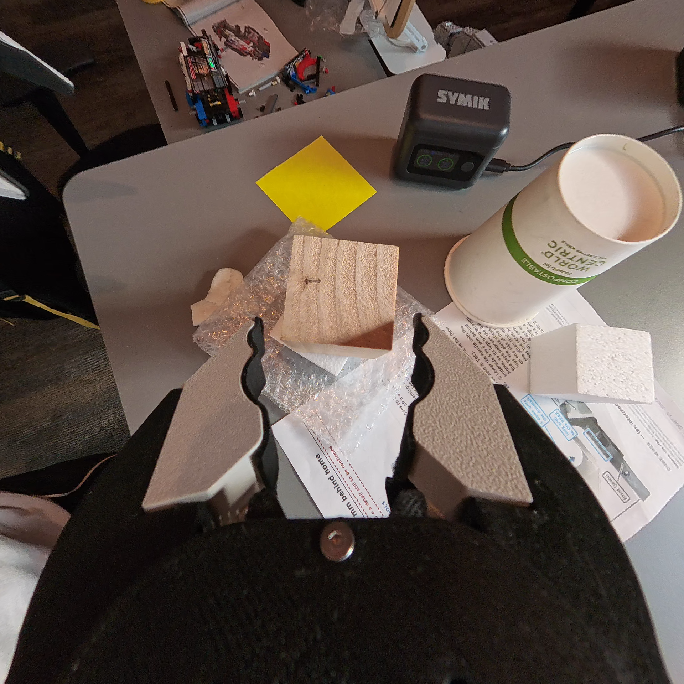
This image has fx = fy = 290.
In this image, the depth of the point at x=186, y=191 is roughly 0.252 meters.
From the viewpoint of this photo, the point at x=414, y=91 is 0.212 meters away.
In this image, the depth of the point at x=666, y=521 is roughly 0.217 meters.
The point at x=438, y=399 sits 0.084 meters from the camera.
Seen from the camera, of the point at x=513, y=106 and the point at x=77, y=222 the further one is the point at x=513, y=106.
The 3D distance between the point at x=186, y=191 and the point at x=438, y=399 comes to 0.278 meters.
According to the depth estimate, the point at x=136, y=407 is 0.216 meters from the camera.
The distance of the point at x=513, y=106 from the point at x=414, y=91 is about 0.144 meters.
